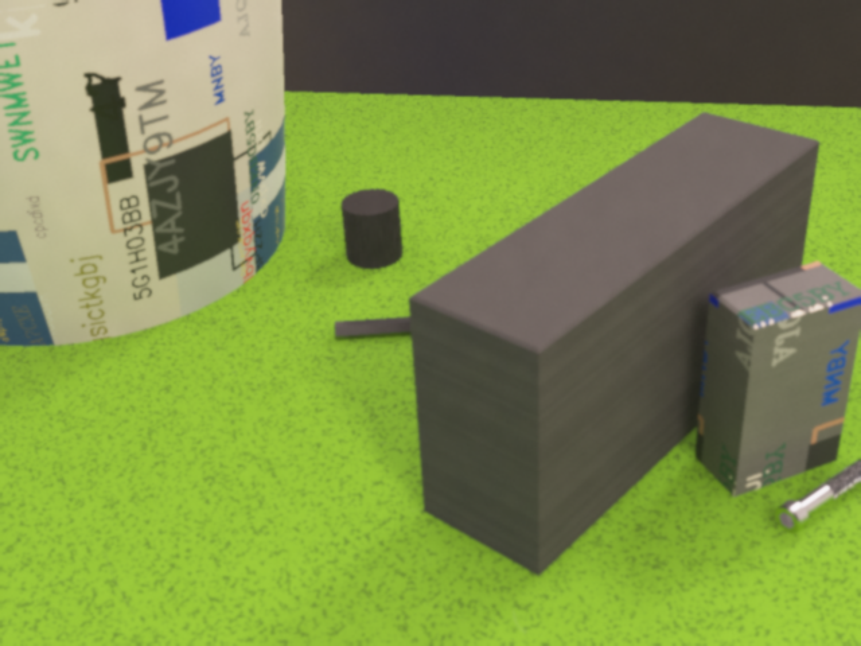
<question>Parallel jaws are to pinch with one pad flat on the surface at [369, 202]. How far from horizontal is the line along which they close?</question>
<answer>90°</answer>
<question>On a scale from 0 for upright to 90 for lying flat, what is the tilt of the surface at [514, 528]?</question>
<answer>0°</answer>
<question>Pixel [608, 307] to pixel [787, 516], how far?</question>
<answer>7.7 cm</answer>
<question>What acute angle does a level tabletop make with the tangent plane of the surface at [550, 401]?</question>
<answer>90°</answer>
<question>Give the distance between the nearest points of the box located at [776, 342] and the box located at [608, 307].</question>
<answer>0.6 cm</answer>
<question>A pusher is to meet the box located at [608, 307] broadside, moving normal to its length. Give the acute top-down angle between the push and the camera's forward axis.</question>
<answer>49°</answer>
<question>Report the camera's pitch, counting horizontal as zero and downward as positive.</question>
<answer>33°</answer>
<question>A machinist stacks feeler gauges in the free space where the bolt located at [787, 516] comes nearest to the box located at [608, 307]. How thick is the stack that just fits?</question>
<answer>3.5 cm</answer>
